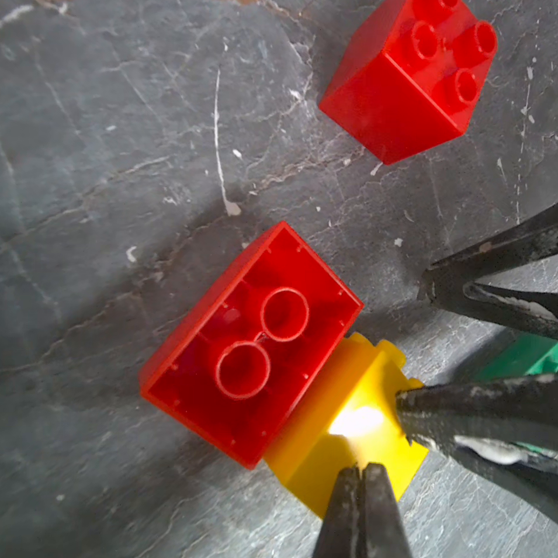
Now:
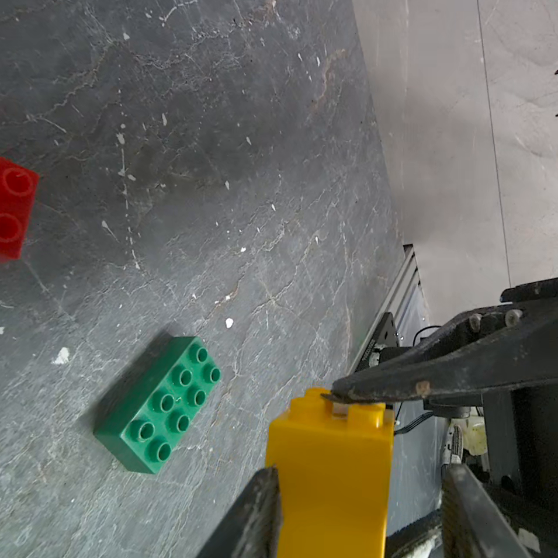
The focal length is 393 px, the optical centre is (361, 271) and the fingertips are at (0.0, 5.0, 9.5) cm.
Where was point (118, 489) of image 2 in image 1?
[453, 480]
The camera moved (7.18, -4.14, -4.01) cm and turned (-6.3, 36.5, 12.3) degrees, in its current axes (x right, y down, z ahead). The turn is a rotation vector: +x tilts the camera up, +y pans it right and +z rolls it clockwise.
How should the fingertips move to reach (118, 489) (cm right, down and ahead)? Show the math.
Same point in image 1: (453, 480)
Lens distortion: small
With the camera's turn undone = (453, 480) rotated by (6.3, -36.5, -12.3) degrees = (234, 435)
Parallax in x = 234 − 118 = 116 px
Pixels from centre = 234 − 361 = -127 px
Depth = (focal length × move right − pixels from centre × move ahead) / parallax = (393 × 7.18 − (-127) × (-4.01)) / 116 = (2821.74 − 509.27) / 116 = 2312.47 / 116 = 19.9 cm
Right of the camera ≈ -12.3 cm
Down from the camera ≈ 10.4 cm
Offset = (right, down, depth) − fingertips = (-12.3, 10.4, 19.9) − (0.0, 5.0, 9.5) = (-12.3, 5.4, 10.4) cm
Would closing now pinch that exact spot? no
